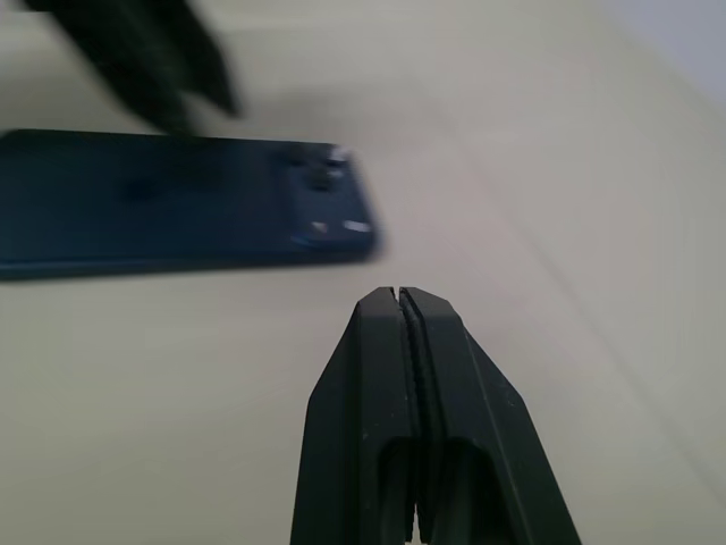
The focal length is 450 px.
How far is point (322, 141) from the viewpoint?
25.7cm

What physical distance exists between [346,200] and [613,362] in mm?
149

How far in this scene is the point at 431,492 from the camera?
62mm

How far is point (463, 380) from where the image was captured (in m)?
0.07

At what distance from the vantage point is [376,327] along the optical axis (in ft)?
0.24

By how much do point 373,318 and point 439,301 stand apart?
1.4 cm

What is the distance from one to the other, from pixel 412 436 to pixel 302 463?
0.01m

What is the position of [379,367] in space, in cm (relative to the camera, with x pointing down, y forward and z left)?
(1.4, 6.7, -0.3)

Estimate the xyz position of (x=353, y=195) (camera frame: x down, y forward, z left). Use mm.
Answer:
(-38, 225, 2)

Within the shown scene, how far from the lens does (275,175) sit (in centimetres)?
22.0

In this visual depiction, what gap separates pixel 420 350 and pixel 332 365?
1.4 centimetres

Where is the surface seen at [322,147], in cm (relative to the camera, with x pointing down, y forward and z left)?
(-6.7, 24.0, 1.9)

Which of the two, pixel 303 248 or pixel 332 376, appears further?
pixel 303 248

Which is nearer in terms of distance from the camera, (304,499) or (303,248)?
(304,499)

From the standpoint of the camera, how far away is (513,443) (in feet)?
0.20

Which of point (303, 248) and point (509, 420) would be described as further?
point (303, 248)

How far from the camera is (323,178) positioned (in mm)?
225

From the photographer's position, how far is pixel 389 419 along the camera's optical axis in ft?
0.20

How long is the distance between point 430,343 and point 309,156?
181 mm

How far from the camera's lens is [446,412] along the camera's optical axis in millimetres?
60
